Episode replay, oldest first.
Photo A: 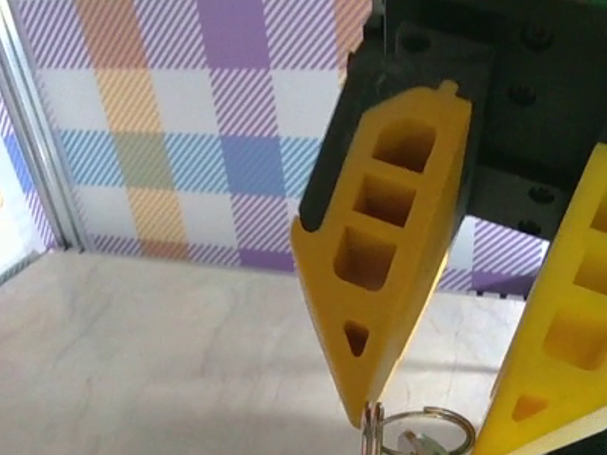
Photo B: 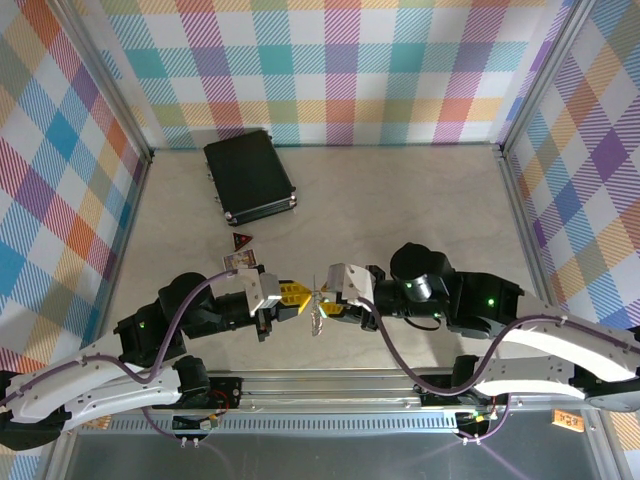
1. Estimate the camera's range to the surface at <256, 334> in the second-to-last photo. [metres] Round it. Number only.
0.69
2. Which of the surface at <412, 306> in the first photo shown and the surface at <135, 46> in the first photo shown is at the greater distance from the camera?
surface at <135, 46> in the first photo shown
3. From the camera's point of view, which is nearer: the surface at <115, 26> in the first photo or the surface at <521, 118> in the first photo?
surface at <521, 118> in the first photo
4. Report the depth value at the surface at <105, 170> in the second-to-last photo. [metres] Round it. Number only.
0.94
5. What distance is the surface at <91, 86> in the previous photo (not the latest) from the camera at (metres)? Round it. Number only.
0.88
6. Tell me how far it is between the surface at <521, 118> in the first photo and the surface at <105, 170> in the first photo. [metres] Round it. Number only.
0.88
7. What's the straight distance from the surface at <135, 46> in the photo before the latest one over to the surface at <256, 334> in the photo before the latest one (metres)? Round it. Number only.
0.42
